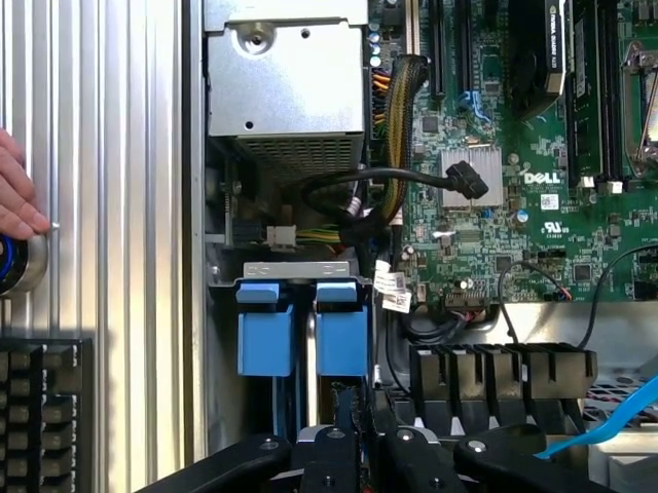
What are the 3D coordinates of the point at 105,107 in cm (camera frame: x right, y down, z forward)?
(-18.9, -12.2, 34.0)

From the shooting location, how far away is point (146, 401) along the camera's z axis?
330 millimetres

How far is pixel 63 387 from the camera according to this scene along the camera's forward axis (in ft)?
1.00

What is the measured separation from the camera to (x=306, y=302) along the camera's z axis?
0.585 feet

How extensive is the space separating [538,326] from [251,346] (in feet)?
0.81

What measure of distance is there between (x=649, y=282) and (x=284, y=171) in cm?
28.2

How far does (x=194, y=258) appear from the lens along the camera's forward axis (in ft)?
0.52

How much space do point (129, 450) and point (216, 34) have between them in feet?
1.06

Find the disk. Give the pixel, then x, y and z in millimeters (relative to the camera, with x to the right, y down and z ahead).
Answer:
(341, 338), at (6, 36, 168)

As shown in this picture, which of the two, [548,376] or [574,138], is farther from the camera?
[574,138]

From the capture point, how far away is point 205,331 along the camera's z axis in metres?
0.16

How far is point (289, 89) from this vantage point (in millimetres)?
162

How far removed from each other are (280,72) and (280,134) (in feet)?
0.08

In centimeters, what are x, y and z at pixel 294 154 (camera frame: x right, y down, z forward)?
(-1.6, -4.5, 18.6)

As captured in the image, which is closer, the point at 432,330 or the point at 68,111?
the point at 432,330

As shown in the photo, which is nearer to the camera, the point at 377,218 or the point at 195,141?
the point at 195,141

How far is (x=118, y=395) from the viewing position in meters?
0.33

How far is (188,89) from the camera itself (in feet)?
0.52

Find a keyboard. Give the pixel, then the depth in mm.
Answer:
(42, 411), 295 mm
